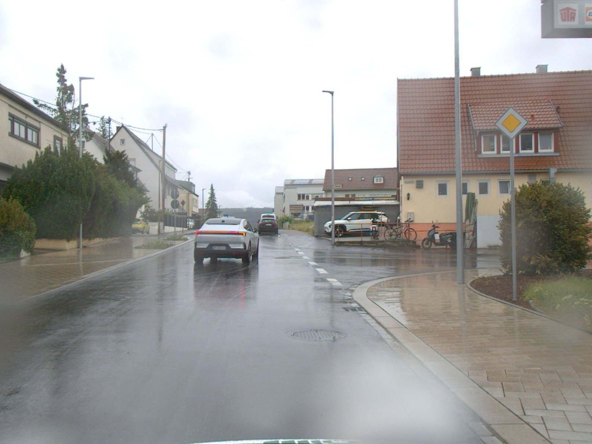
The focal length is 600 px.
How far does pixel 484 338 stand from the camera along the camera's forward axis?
296 inches

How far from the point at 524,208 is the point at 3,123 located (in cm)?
2341

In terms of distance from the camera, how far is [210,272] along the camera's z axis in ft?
66.9

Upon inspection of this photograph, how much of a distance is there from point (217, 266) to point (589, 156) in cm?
2191

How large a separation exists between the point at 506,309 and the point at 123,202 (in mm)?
27351

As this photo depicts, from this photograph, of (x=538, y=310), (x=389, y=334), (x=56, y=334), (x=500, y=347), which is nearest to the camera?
(x=500, y=347)

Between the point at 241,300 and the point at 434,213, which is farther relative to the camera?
the point at 434,213

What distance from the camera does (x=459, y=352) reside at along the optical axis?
679cm

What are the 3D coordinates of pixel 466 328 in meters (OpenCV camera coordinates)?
(2.32, 1.39, 8.22)

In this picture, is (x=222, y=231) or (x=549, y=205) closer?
(x=549, y=205)

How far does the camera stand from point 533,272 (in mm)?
14987

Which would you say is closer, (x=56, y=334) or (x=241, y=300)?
(x=241, y=300)

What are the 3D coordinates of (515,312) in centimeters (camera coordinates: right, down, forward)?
(337, 132, 928)

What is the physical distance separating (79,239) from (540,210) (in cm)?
2175

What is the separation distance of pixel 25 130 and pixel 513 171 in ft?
84.2

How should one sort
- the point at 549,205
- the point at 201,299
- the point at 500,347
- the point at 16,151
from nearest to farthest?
the point at 500,347
the point at 549,205
the point at 201,299
the point at 16,151

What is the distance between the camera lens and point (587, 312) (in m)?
8.05

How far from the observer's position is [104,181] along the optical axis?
30888 mm

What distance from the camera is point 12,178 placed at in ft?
87.8

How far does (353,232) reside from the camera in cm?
3900

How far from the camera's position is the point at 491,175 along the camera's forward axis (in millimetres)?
32201

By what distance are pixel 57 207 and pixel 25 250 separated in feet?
16.3

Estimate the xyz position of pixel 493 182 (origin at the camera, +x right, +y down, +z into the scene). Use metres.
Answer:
(10.42, -1.99, 31.79)
